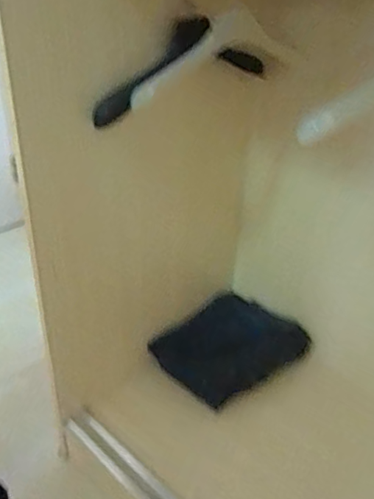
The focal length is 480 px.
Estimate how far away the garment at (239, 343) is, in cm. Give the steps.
Opposite edges: (187, 391), (294, 320)
Actual size ≈ 32.9 cm
Size in pixels = √((294 − 187)² + (391 − 320)²) = 128 px
Distance from the camera = focal length × actual size / size in pixels = 480 × 32.9 / 128 = 123.4 cm
